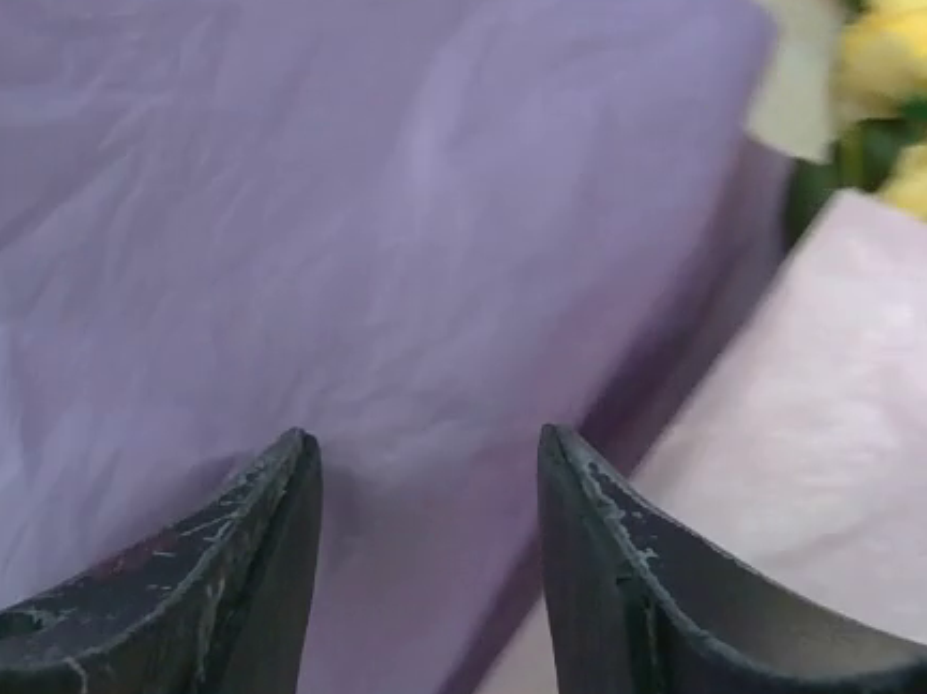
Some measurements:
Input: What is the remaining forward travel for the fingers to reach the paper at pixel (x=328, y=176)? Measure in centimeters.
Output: Estimated 5.1 centimeters.
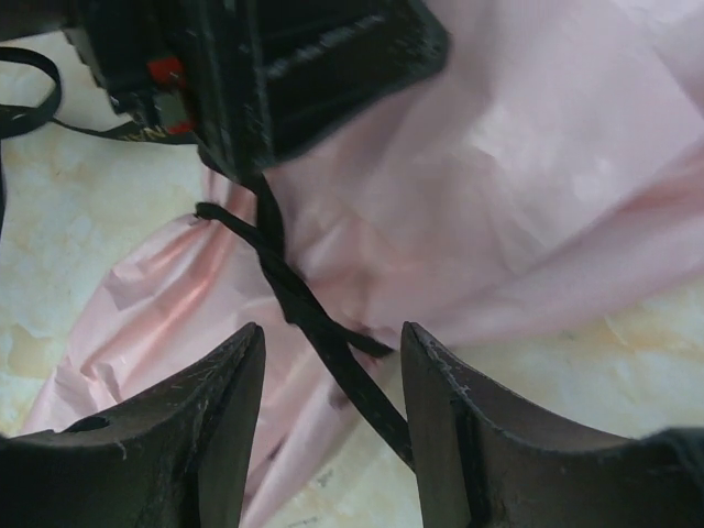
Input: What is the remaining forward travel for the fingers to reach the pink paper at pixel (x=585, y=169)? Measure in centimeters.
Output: Estimated 2.6 centimeters.
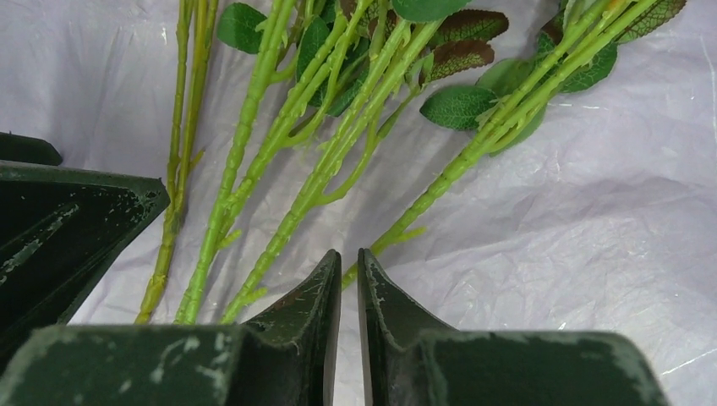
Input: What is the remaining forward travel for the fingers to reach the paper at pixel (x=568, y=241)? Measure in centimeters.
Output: Estimated 0.9 centimeters.
